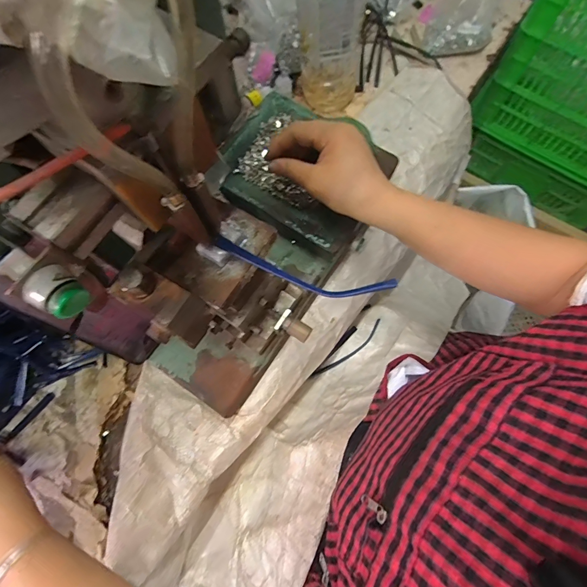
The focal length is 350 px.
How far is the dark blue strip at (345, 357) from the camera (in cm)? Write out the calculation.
Endpoints: (311, 377), (381, 319)
Physical size ≈ 15.3 cm
Size in the image = √((381 − 311)² + (377 − 319)²) = 91 px
Depth = focal length × physical size / size in the image = 350 × 15.3 / 91 = 58.8 cm
